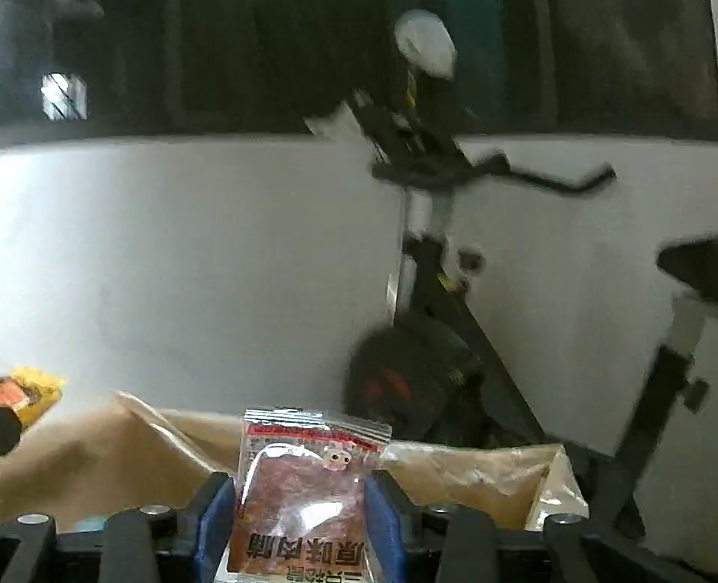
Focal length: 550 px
I want to know how far the spot at pixel <523, 456> is from the spot at pixel <441, 300>. Use centimetres. Return JSON. -> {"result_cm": 90.4}
distance from the spot at pixel <197, 184> to the spot at pixel <23, 302> in centimetres? Return JSON. -> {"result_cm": 48.1}
Work out how far the spot at pixel <441, 300> is from the camera's viewpoint. Use centimetres. Return JSON. -> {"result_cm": 117.7}
Check whether the distance from the camera to the spot at pixel <638, 531> is below 120 centimetres. Return JSON. -> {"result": true}
